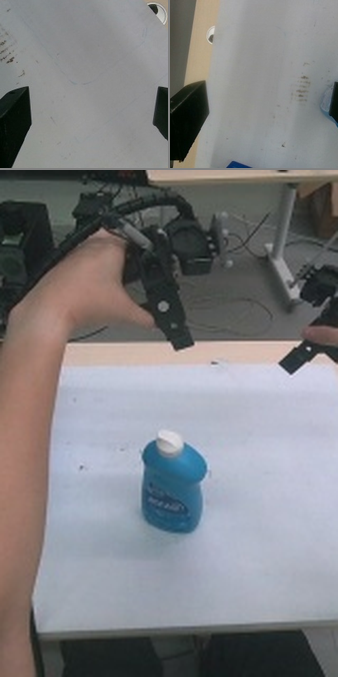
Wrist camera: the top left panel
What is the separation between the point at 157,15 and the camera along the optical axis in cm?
36.1

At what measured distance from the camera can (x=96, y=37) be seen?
1.076 feet

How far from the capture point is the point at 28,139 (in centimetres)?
30.0

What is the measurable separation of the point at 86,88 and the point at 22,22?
16.7 cm

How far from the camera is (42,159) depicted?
29.7 cm

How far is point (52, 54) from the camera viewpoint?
0.320 meters

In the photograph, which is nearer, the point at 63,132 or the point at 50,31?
the point at 63,132

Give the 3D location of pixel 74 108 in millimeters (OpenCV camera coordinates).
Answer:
(-16, 43, 310)

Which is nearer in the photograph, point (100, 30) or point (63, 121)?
point (63, 121)

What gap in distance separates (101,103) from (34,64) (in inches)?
5.40

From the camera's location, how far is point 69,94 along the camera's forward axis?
0.313m

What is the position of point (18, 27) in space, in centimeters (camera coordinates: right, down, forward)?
(-11.9, -10.2, 32.3)

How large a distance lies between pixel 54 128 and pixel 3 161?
0.241 meters

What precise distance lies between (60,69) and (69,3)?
0.407ft

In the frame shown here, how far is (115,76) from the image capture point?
321 millimetres

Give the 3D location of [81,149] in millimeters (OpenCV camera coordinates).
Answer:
(-5, 111, 302)

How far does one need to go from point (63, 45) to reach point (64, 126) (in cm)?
14.2

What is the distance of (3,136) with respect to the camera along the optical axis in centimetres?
6.9

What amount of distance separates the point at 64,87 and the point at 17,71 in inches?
3.42

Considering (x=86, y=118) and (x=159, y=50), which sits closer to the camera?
(x=86, y=118)

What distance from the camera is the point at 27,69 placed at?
1.033 feet
